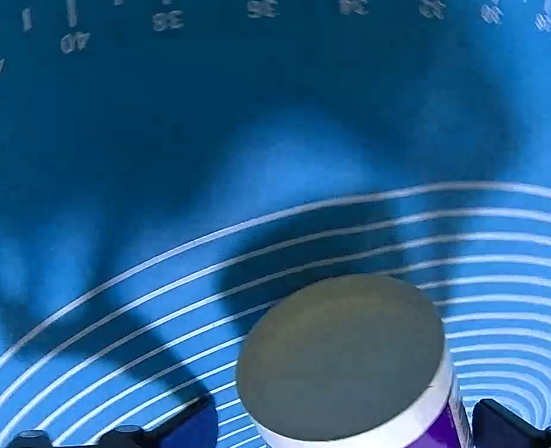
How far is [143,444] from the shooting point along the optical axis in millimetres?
95

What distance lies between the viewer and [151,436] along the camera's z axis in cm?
10.0

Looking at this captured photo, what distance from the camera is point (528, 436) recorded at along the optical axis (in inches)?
3.50

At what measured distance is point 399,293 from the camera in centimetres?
10.9

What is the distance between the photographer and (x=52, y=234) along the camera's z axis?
0.094 metres

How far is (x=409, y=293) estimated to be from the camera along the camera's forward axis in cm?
10.8
